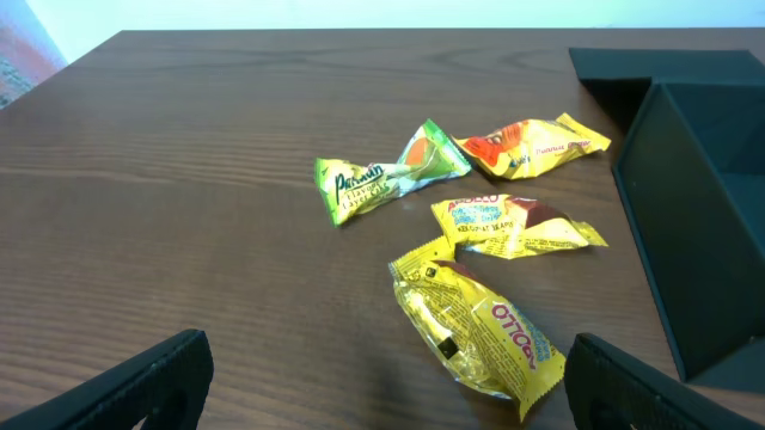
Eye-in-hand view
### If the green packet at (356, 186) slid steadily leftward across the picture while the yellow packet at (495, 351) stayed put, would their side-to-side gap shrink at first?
No.

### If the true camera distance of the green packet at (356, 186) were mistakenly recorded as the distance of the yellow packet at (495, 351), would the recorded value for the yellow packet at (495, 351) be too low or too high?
Too high.

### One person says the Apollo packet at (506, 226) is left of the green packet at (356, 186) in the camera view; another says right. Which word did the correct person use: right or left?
Right.

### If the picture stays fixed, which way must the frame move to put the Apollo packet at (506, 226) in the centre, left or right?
Right.

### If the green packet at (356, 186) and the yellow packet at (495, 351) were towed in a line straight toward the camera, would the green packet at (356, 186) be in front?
No.

